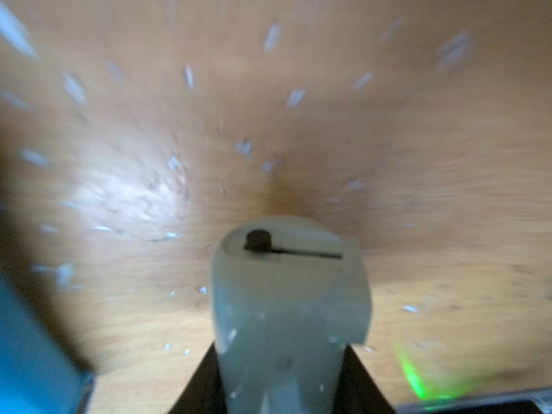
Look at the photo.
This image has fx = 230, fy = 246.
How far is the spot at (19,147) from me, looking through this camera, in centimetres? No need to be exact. Approximately 7 centimetres.
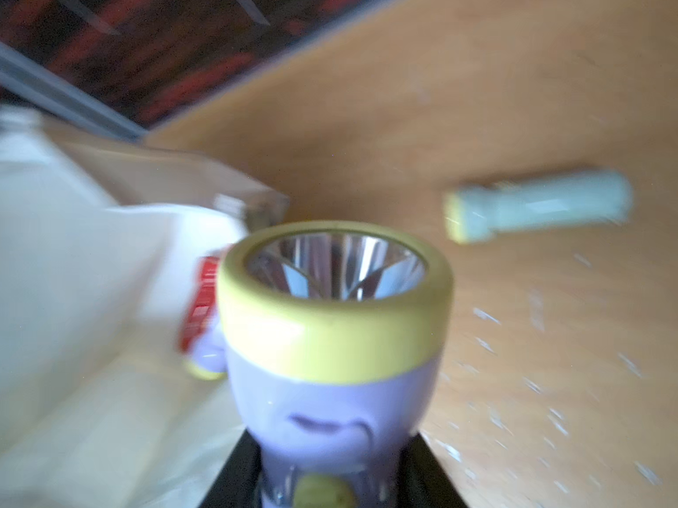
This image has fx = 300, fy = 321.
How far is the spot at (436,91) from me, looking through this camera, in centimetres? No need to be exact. Approximately 35 centimetres.
